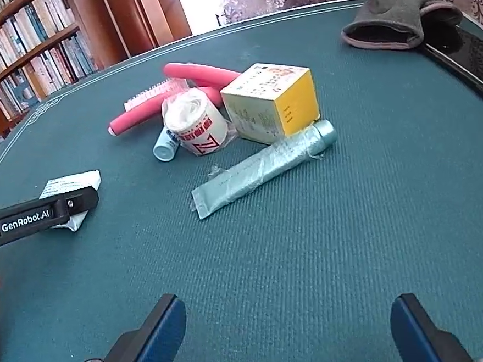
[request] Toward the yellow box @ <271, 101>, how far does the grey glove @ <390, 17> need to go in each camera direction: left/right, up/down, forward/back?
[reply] 12.0 centimeters to the left; 13.5 centimeters down; 9.4 centimeters back
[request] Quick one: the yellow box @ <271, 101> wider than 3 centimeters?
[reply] yep
